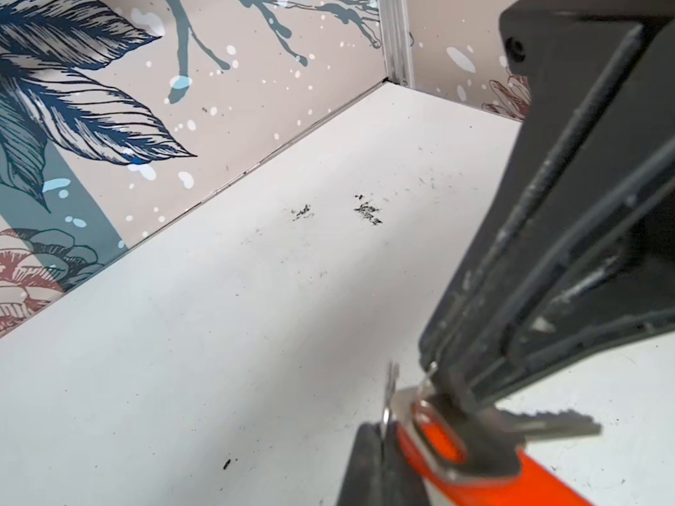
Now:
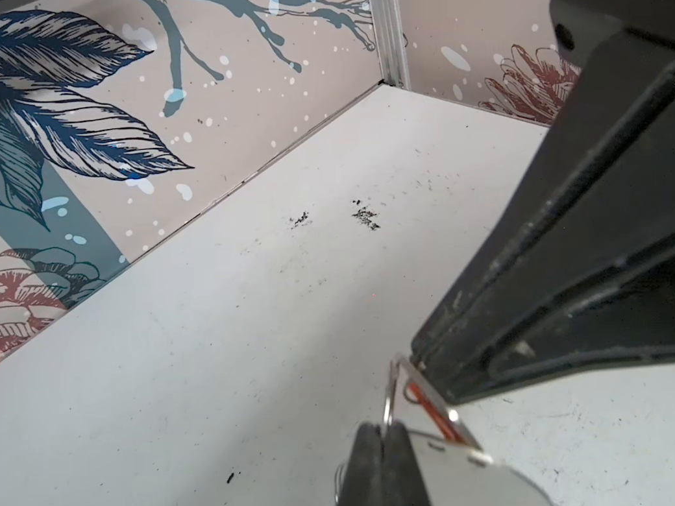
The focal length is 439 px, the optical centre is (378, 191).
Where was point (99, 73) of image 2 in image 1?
[106, 56]
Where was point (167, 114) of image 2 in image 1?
[172, 101]
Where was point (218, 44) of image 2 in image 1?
[226, 33]
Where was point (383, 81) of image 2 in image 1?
[388, 79]
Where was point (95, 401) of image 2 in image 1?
[91, 384]
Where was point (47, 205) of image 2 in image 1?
[48, 186]
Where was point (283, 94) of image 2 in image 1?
[288, 87]
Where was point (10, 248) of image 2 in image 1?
[9, 228]
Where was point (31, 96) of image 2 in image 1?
[37, 76]
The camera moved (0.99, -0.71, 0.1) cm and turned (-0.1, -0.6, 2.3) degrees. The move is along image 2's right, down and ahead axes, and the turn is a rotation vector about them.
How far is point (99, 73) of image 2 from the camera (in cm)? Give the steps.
Match in image 1: (106, 56)
Lens distortion: small, but non-square pixels can throw off triangulation
Estimated depth ≈ 54.2 cm
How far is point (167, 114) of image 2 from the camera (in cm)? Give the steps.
Match in image 1: (172, 101)
Lens distortion: small
Without the rotation = (172, 101) rotated by (0.1, 0.6, -2.3) degrees = (174, 109)
Shift in x = 174 - 167 = 7 px, too small to triangulate
Estimated depth ≈ 61.7 cm
